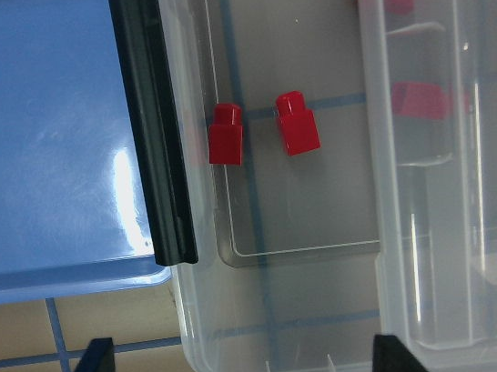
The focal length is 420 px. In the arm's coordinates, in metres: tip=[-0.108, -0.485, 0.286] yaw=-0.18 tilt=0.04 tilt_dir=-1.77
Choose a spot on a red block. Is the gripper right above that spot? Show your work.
Red block: pixel (295, 119)
Going straight down, the gripper lands at: (222, 206)
Offset right in the picture ~ 0.068 m
Offset up in the picture ~ 0.089 m
Picture right, in the arm's axes = (cos(yaw), sin(yaw)) = (cos(-0.18), sin(-0.18)) = (0.984, -0.179)
Picture up, in the arm's axes = (-sin(yaw), cos(yaw)) = (0.179, 0.984)
Move = offset right * picture right + offset up * picture up = 0.068 * (0.984, -0.179) + 0.089 * (0.179, 0.984) = (0.083, 0.075) m
Target = tip + move = (-0.108, -0.485) + (0.083, 0.075) = (-0.025, -0.410) m
Length of the move = sqrt(0.083**2 + 0.075**2) = 0.112 m
Lined up (within 0.02 m)? 0.112 >= 0.02, so no
